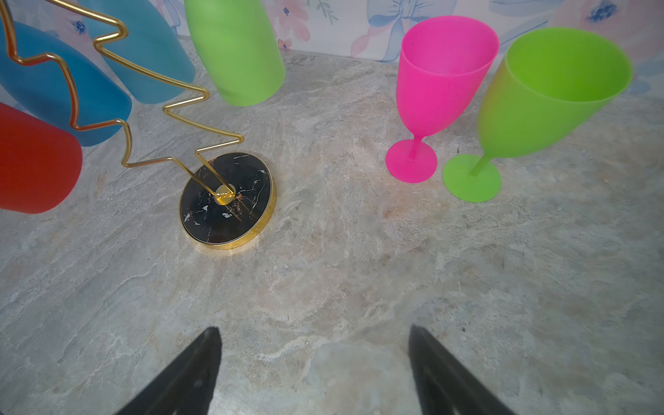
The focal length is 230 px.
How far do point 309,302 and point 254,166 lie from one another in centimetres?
21.4

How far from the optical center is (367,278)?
0.991ft

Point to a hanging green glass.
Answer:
(237, 50)

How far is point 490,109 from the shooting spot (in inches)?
8.82

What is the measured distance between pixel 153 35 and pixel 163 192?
0.801 feet

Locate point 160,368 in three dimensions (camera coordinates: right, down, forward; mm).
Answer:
(-196, 193, 298)

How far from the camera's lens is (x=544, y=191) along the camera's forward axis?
310 mm

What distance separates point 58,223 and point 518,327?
71.8 centimetres

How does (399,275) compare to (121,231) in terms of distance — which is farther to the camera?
(121,231)

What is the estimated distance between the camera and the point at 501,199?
0.315 m

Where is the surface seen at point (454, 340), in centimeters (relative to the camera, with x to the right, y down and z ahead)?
(15.9, 14.0, 26.1)

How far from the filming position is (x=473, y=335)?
0.854ft

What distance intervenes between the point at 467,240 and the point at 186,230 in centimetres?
39.4

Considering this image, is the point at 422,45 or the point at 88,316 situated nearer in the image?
the point at 422,45

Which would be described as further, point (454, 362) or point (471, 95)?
point (471, 95)

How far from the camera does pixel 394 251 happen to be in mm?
310

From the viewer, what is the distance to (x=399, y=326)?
27.5cm

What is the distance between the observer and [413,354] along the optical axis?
90 millimetres
